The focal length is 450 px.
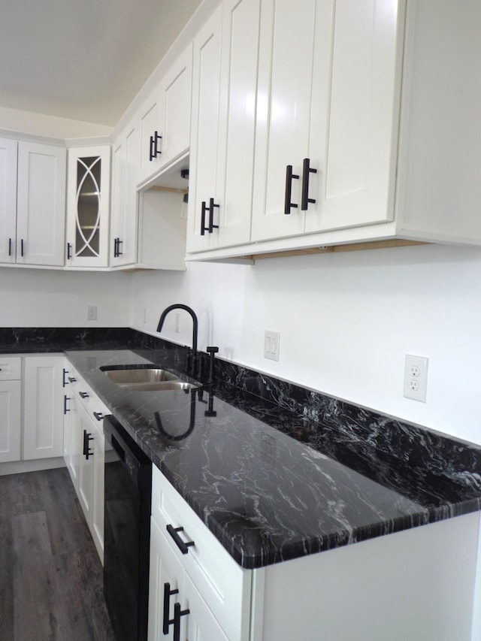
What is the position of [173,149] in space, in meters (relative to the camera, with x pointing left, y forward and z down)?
(0.29, 2.00, -0.76)

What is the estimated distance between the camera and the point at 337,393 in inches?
56.9

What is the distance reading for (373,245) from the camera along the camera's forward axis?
1.26 meters

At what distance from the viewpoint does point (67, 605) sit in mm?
1801

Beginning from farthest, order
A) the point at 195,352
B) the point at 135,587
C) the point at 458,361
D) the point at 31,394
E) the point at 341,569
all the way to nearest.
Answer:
1. the point at 31,394
2. the point at 195,352
3. the point at 135,587
4. the point at 458,361
5. the point at 341,569

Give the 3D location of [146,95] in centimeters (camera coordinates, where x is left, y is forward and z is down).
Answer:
(50, 240, -120)

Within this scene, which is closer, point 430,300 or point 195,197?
point 430,300

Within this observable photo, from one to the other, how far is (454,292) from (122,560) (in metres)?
1.25

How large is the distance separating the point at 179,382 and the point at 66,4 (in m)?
1.86

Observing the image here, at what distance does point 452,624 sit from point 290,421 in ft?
2.23

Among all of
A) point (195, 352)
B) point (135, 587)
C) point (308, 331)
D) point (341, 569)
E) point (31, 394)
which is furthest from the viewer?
point (31, 394)

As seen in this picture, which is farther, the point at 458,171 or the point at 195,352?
the point at 195,352

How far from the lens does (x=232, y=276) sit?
83.8 inches

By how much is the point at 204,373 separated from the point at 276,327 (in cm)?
63

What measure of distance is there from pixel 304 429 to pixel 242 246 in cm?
61

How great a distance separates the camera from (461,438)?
1.04 m

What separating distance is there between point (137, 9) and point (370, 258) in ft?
5.82

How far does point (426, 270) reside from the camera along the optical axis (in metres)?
1.13

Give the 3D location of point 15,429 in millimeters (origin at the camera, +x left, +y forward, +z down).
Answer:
(1507, 3033, 729)

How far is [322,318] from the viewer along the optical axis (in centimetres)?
152

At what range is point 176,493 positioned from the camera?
104 centimetres

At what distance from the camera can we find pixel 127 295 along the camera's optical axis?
3863 mm

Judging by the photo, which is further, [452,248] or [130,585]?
[130,585]
